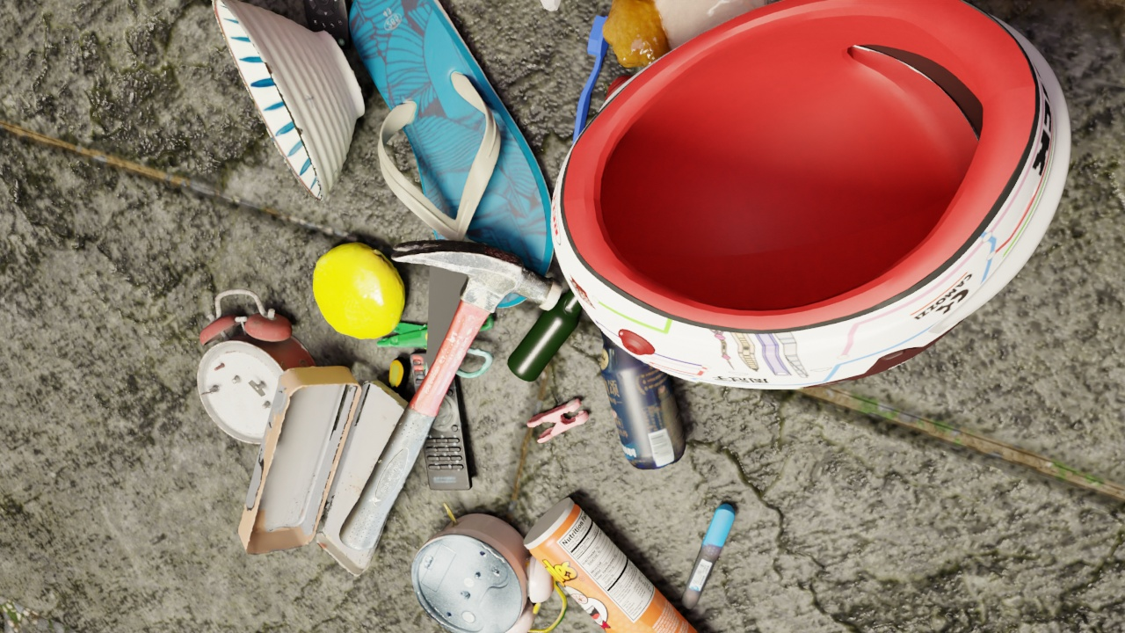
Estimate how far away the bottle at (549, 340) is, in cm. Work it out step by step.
Opposite edges: (575, 298), (515, 376)
Real size across the line of sight ≈ 8.6 cm
Apparent size = √((575 − 515)² + (376 − 298)²) = 98 px
Focal length ≈ 810 px
Depth = focal length × real size / apparent size = 810 × 8.6 / 98 = 71.1 cm
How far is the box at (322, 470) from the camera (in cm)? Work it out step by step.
Opposite edges: (341, 366), (299, 547)
Real size across the line of sight ≈ 18.2 cm
Apparent size = √((341 − 299)² + (547 − 366)²) = 186 px
Depth = focal length × real size / apparent size = 810 × 18.2 / 186 = 79.3 cm
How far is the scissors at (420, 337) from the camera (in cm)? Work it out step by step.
Opposite edges: (381, 338), (490, 328)
Real size across the line of sight ≈ 10.3 cm
Apparent size = √((490 − 381)² + (338 − 328)²) = 109 px
Depth = focal length × real size / apparent size = 810 × 10.3 / 109 = 76.5 cm
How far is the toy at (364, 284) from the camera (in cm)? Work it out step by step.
Opposite edges: (359, 242), (359, 339)
Real size across the line of sight ≈ 9.0 cm
Apparent size = 339 − 242 = 97 px
Depth = focal length × real size / apparent size = 810 × 9.0 / 97 = 75.2 cm
